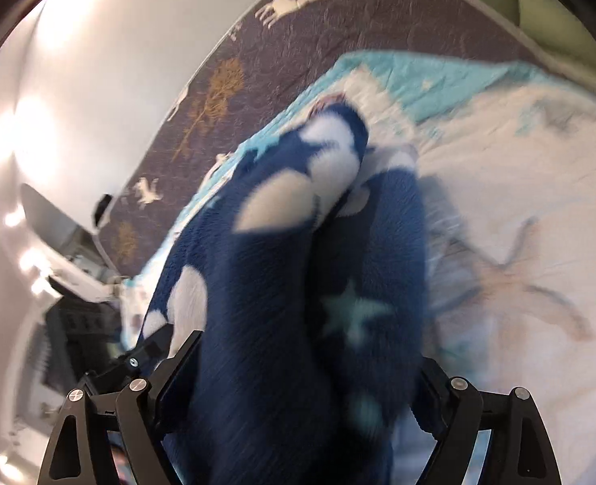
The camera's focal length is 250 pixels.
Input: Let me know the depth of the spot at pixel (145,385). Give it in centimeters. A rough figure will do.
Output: 6 cm
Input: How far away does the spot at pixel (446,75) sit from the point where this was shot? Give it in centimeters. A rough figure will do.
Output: 26 cm
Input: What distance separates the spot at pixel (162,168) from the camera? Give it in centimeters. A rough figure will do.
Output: 86 cm
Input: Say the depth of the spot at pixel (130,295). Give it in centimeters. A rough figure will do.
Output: 105 cm
